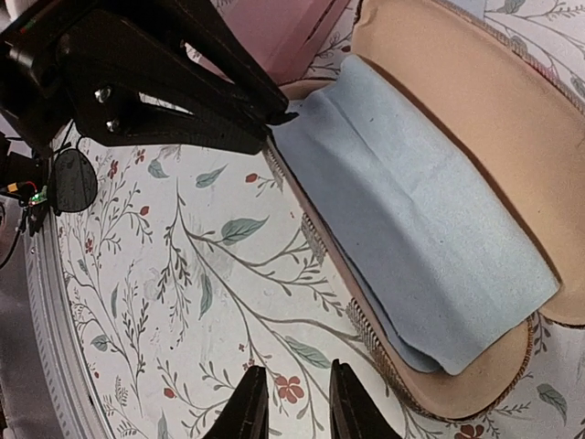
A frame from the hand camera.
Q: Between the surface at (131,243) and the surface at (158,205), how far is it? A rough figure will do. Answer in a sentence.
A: The distance from the surface at (158,205) to the surface at (131,243) is 41 mm.
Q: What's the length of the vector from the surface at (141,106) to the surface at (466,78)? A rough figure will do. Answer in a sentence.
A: A straight line from the surface at (141,106) to the surface at (466,78) would be 134 mm long.
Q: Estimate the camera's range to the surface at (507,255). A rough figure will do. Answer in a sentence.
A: Along the camera's viewing axis, the surface at (507,255) is 92 mm out.
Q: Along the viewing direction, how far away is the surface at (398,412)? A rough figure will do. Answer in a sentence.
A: The estimated depth of the surface at (398,412) from the camera is 112 mm.
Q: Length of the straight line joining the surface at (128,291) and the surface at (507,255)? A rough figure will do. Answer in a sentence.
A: The distance separating the surface at (128,291) and the surface at (507,255) is roughly 236 mm.
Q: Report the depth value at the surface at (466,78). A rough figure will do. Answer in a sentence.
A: The camera is separated from the surface at (466,78) by 100 mm.
